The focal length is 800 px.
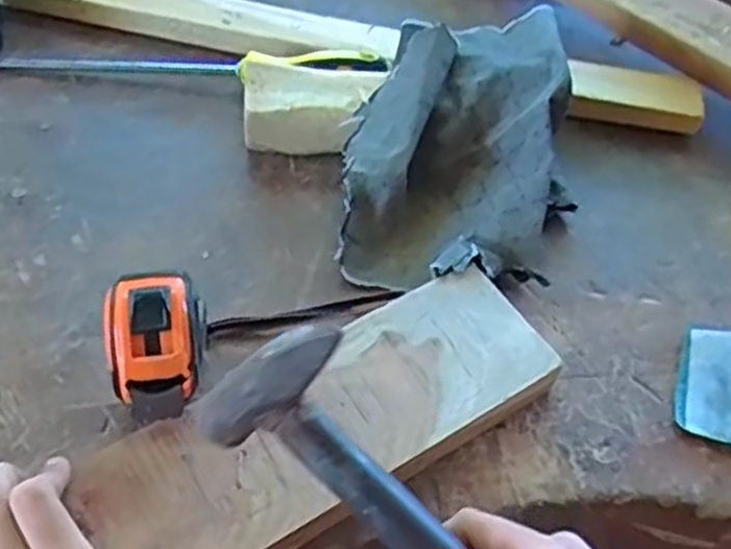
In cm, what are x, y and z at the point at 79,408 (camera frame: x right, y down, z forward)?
(-14.6, 6.9, 40.8)

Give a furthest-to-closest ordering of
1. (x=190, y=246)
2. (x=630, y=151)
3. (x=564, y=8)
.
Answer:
(x=564, y=8), (x=630, y=151), (x=190, y=246)

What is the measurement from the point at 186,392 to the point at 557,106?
284 millimetres

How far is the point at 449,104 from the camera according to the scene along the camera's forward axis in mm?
515

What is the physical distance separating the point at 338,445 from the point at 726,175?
387mm

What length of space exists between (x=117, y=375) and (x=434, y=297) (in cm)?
17.0

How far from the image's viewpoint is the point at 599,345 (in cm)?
46.0

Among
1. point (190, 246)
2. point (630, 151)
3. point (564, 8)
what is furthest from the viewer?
point (564, 8)

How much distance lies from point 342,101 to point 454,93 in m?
0.073

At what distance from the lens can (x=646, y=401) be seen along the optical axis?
441 millimetres

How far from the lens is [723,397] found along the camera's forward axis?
17.16 inches

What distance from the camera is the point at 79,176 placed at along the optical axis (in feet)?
1.655

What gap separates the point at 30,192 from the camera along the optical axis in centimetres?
49.3

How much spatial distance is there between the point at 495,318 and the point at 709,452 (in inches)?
5.20

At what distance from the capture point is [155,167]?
513 millimetres

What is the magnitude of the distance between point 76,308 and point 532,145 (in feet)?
0.938

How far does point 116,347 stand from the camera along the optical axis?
369 mm

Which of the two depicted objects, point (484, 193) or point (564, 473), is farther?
point (484, 193)

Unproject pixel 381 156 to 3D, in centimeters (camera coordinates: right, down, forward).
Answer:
(0.9, -7.2, 48.1)

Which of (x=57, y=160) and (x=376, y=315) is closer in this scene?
(x=376, y=315)

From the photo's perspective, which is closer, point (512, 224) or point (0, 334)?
point (0, 334)

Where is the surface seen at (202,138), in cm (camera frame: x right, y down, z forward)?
(-10.8, -9.1, 53.0)

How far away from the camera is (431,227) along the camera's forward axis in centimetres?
50.0
